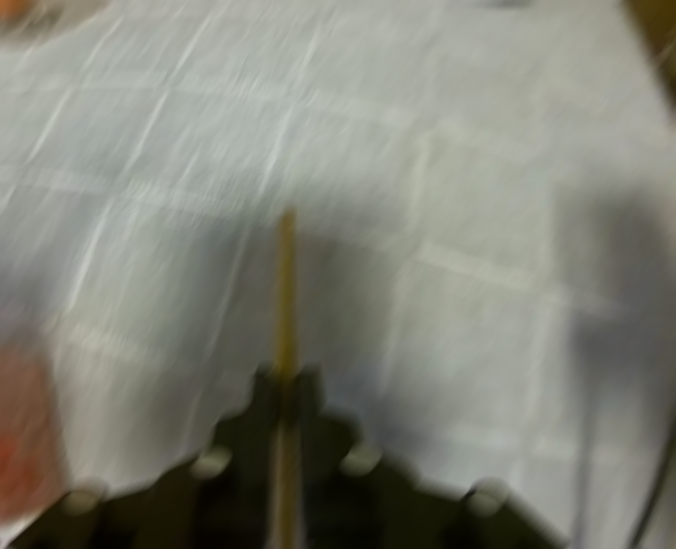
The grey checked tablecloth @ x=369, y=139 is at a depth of 19 cm.
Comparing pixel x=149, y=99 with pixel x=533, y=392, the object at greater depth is pixel x=149, y=99.
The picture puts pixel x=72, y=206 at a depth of 17 cm.
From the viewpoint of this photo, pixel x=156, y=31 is 21 cm away.
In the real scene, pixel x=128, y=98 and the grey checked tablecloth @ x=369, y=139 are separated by 13 cm, point to point.
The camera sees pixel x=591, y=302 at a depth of 18 cm.
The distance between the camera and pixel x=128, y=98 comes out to 19 cm.
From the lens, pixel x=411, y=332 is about 17 cm away.
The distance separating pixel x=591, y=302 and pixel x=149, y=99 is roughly 26 cm.
